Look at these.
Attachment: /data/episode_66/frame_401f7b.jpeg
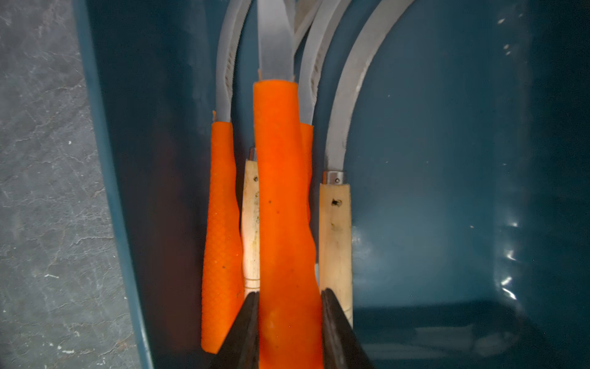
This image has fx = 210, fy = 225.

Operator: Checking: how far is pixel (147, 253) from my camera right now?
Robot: That's 10.6 cm.
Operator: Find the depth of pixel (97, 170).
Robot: 17.6 cm or so.
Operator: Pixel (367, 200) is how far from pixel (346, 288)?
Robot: About 5.8 cm.
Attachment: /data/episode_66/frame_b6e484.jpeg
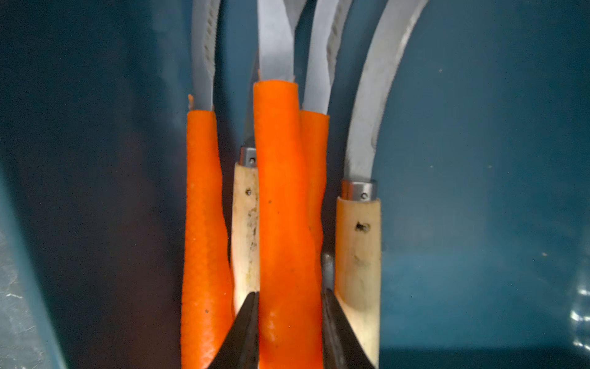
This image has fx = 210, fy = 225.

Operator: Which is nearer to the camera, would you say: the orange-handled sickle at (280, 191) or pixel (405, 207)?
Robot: The orange-handled sickle at (280, 191), I think.
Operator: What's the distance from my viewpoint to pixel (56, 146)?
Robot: 6.6 cm.
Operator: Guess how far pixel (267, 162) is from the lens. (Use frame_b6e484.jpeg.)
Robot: Somewhere near 7.4 cm.
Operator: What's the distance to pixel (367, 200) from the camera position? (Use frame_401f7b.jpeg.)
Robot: It's about 15.2 cm away.
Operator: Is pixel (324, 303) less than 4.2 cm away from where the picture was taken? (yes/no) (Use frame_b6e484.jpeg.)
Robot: no
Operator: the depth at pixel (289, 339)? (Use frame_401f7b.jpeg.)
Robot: Pixel (289, 339) sits about 7.3 cm away.
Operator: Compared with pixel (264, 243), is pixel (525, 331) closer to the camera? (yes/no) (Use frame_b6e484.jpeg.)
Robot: no
